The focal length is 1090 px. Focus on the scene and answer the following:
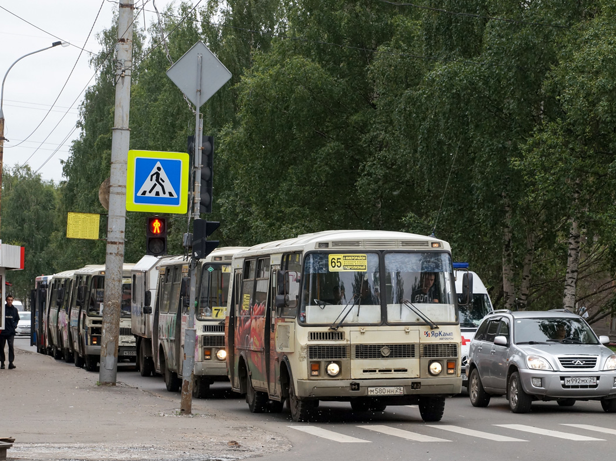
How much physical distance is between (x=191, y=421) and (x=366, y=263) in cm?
336

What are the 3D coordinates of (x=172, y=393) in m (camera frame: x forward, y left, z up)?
(22.66, 2.80, -3.39)

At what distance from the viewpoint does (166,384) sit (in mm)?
23785

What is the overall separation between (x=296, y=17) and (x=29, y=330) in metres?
37.3

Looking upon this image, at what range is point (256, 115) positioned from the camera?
42.3m

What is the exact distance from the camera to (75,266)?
78.3 metres

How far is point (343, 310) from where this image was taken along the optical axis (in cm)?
1556

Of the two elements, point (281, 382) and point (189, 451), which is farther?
point (281, 382)

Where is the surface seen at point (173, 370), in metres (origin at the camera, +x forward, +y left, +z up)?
(22.75, 2.79, -2.93)

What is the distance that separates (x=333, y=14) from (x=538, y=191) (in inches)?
714

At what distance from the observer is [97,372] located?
3071 cm

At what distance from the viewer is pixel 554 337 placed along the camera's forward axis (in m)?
18.8

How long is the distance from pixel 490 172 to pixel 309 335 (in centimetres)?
1733

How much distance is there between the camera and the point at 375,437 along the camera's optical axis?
14.0m

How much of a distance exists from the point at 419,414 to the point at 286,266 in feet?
11.7

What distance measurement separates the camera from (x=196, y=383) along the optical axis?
21.4 metres

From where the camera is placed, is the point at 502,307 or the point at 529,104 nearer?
the point at 529,104

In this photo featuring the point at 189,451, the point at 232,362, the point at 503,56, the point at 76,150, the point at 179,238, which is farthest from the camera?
the point at 76,150

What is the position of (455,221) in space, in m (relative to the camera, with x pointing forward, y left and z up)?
(34.89, -4.73, 0.30)

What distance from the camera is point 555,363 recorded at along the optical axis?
17.6 meters

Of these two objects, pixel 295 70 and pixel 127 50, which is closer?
pixel 127 50

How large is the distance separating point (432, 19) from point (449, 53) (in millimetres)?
1407

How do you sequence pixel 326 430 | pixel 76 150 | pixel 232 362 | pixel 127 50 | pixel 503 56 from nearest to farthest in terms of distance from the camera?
1. pixel 326 430
2. pixel 232 362
3. pixel 127 50
4. pixel 503 56
5. pixel 76 150
